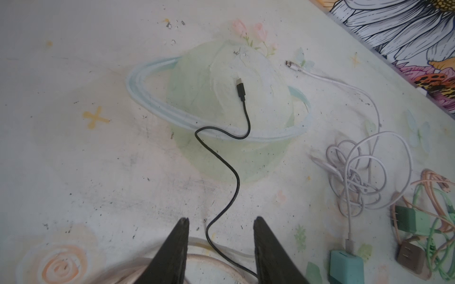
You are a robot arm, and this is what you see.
- shift to point the fingers at the teal plug located at column 346, row 264: Right by 17.8cm, down by 16.7cm.
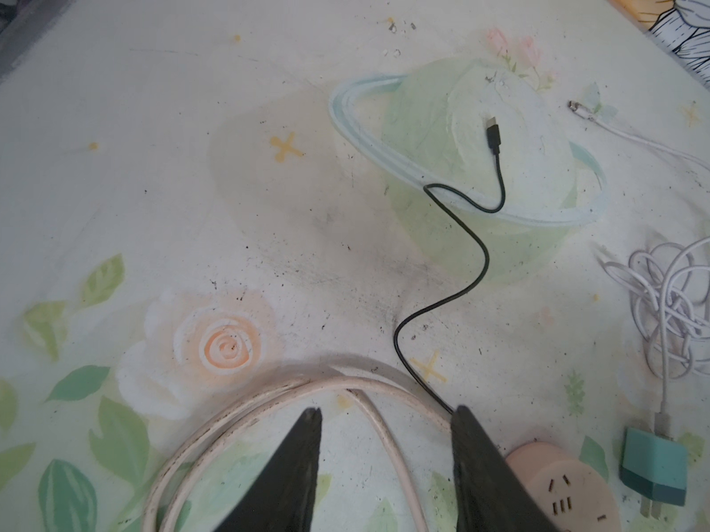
- shift to point the fingers at the teal plug located at column 653, row 468: Right by 21.5cm, down by 16.4cm.
